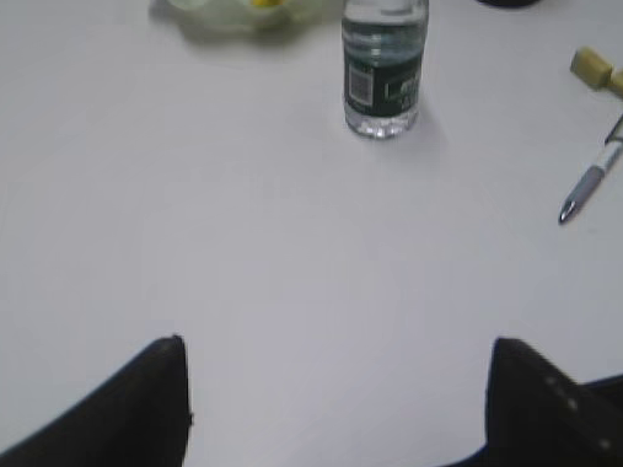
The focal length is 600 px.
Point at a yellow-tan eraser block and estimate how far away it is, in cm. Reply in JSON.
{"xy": [590, 68], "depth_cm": 48.8}
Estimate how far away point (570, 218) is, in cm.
41.9
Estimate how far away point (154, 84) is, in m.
0.52
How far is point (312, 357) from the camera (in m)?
0.37
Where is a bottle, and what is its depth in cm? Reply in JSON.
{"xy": [386, 7], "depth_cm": 38.5}
